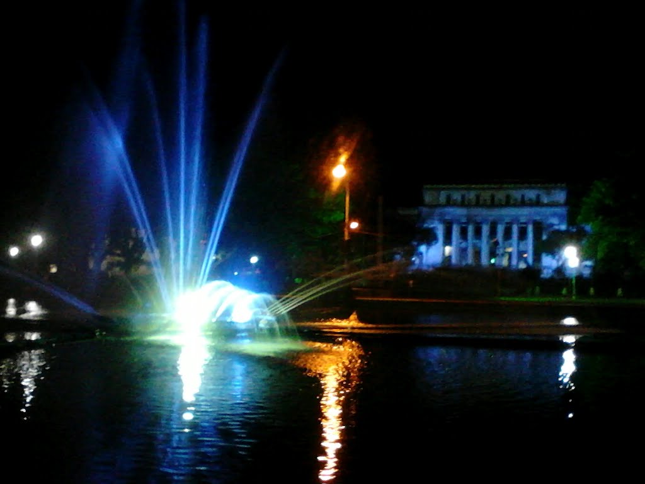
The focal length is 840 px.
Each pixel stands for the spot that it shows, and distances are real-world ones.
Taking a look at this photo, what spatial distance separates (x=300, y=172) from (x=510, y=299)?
1732 centimetres

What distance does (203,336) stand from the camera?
2180 centimetres

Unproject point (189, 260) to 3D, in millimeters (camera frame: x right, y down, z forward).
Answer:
(-5772, 805, 36438)

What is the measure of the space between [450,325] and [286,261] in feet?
61.9

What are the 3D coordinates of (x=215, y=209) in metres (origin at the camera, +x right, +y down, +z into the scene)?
(-4.95, -1.50, 38.78)

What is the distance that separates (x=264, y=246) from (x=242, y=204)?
2472mm

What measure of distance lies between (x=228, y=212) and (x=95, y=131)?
868cm

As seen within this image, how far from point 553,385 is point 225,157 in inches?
1045

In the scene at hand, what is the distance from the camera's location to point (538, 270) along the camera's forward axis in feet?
225

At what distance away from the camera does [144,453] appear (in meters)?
8.35

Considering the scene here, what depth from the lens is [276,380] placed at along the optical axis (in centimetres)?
1348

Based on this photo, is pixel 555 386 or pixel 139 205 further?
pixel 139 205

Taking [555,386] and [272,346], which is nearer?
[555,386]

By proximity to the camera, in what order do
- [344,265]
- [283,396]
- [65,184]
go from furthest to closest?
[344,265]
[65,184]
[283,396]

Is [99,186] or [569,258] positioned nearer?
[99,186]

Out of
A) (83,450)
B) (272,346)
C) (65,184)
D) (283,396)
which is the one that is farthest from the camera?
(65,184)

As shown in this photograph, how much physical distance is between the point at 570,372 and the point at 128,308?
20.9 meters

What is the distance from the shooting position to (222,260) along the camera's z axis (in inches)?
1646

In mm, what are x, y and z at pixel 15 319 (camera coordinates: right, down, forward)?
(-8985, 2258, 24609)

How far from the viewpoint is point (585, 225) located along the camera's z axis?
259ft

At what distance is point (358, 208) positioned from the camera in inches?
2388

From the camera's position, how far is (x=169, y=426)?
9703 mm

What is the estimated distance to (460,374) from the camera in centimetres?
1455
